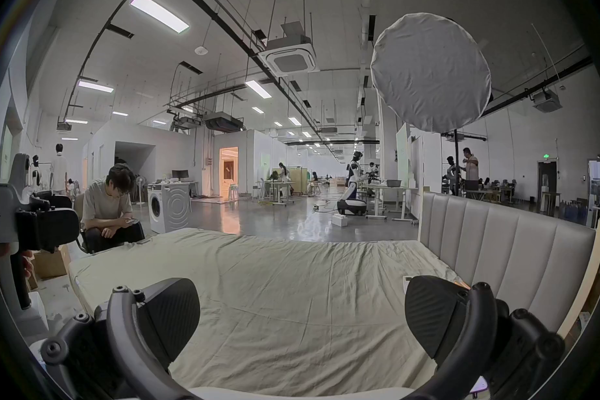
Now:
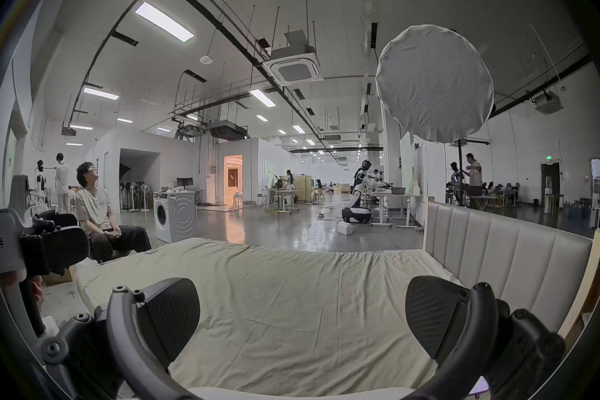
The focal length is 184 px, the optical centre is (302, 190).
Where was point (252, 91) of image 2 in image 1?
[247, 82]
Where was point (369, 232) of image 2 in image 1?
[364, 225]
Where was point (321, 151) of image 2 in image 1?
[317, 143]
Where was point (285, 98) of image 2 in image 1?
[281, 90]
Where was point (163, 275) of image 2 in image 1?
[157, 267]
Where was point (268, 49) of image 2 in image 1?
[264, 40]
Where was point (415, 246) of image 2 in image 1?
[410, 238]
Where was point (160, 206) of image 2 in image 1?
[154, 198]
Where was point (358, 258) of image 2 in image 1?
[351, 248]
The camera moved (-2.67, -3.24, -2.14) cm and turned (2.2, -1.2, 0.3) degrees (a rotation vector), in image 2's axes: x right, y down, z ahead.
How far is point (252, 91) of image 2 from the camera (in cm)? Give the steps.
Match in image 1: (247, 82)
Lens distortion: too large to triangulate
Estimated depth ≈ 425.5 cm
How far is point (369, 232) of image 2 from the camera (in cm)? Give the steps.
Match in image 1: (364, 225)
Lens distortion: small
Corrected for the turn = (364, 225) rotated by (-2.2, 1.2, -0.3) degrees = (369, 232)
Parallax in x = 369 − 369 = 0 px, too small to triangulate
Estimated depth ≈ 333.9 cm
